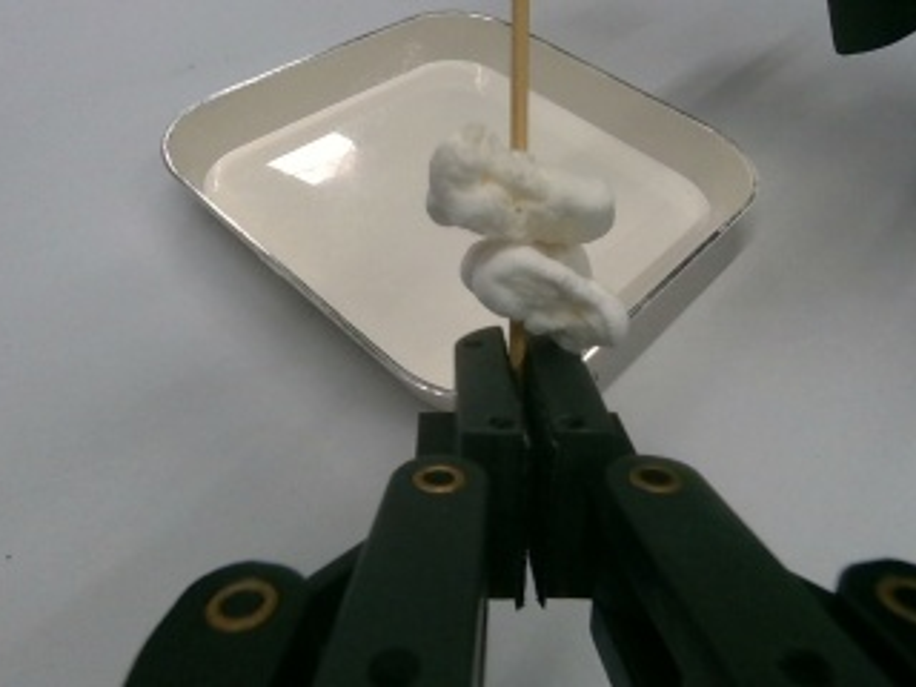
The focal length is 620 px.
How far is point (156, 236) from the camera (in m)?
0.188
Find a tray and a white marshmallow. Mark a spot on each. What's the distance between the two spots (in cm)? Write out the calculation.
Tray: at (296, 150), depth ≈ 21.6 cm
White marshmallow: at (525, 279), depth ≈ 8.9 cm
Difference across the image ≈ 8.6 cm
Depth difference = 21.6 − 8.9 = 12.7 cm
Distance = √(difference across the image² + depth difference²) = √(8.6² + 12.7²) = 15.3 cm
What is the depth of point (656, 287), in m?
0.165
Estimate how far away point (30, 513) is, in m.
0.134
